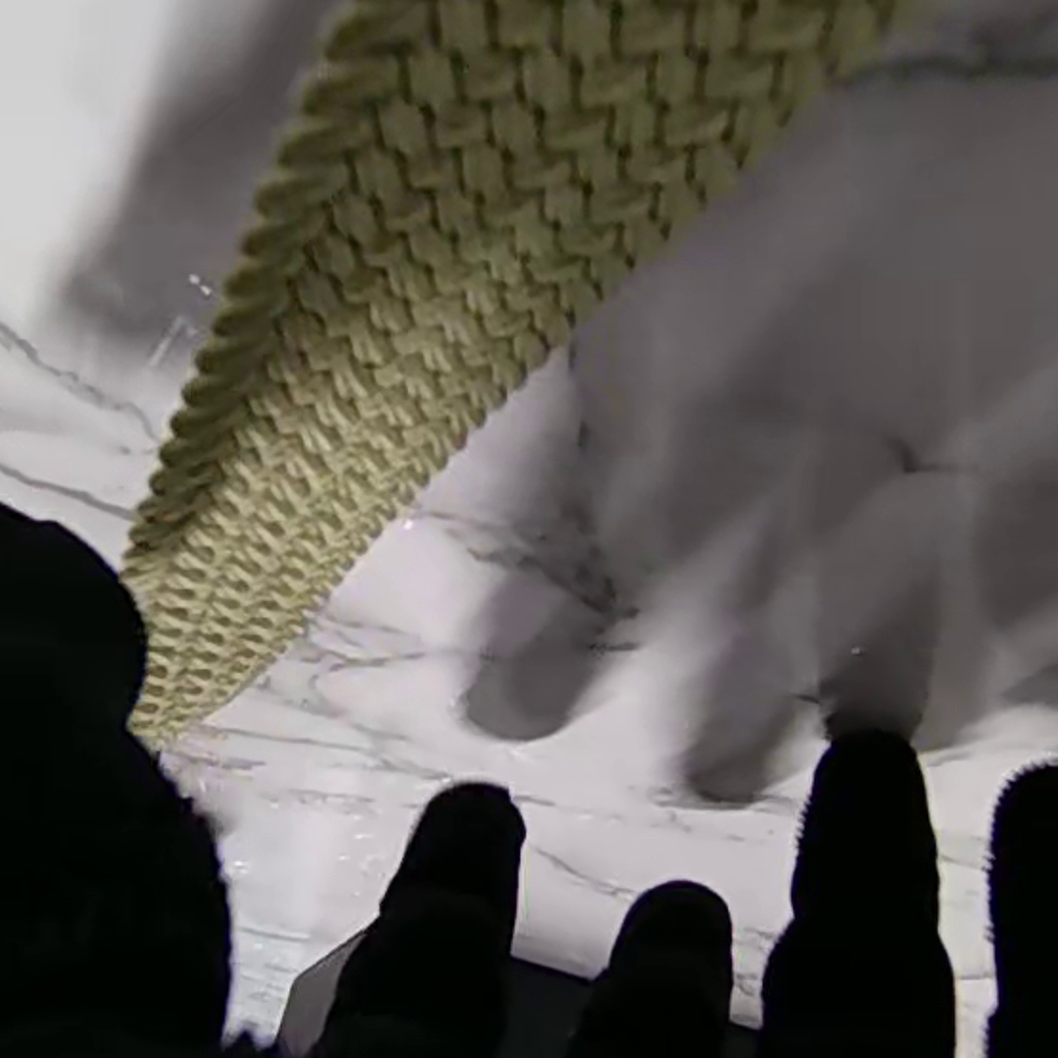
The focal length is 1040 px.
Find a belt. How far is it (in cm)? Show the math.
Position in the image: (452, 231)
Edge pixels: (335, 18), (609, 291)
Span in the image = sqrt((609 - 335)^2 + (291 - 18)^2) = 387 px
Real span: about 2.7 cm
Depth = focal length * real span / span in the image = 1040 * 2.7 / 387 = 7.3 cm
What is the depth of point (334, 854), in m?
0.266
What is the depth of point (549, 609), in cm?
14.7
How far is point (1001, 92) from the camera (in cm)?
7.6
